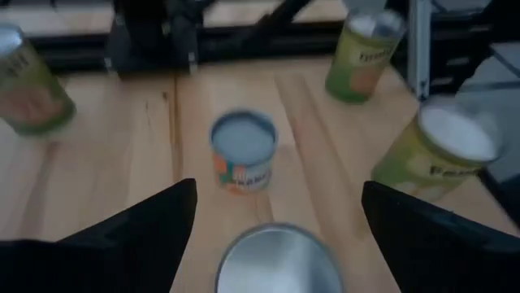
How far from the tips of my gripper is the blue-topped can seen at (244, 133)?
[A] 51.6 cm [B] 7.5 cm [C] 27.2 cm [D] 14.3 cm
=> [D] 14.3 cm
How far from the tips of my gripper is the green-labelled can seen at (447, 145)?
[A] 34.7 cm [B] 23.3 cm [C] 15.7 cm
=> [C] 15.7 cm
